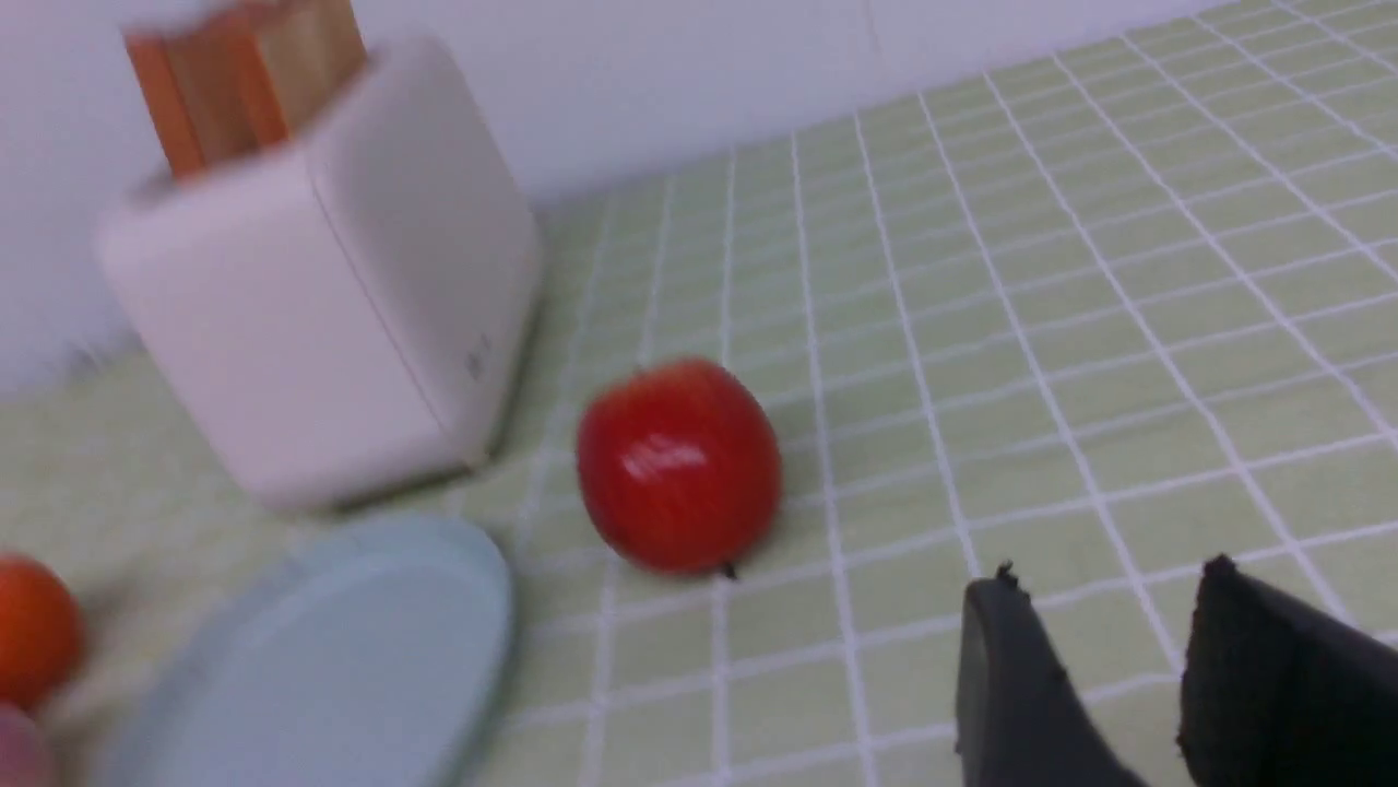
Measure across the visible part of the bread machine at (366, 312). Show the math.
Actual span ≈ 17.0 cm
Edge pixels: (269, 154), (462, 468)
Span in pixels = √((462 - 269)² + (468 - 154)²) = 369 px
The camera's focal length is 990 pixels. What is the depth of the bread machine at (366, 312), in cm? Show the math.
Depth = focal length × actual span / span in pixels = 990 × 17.0 / 369 = 45.6 cm
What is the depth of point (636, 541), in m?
0.364
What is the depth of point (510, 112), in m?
0.773
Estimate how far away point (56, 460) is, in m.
0.752
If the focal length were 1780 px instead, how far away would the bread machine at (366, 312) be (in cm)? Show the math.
Depth = focal length × actual span / span in pixels = 1780 × 17.0 / 369 = 82.0 cm
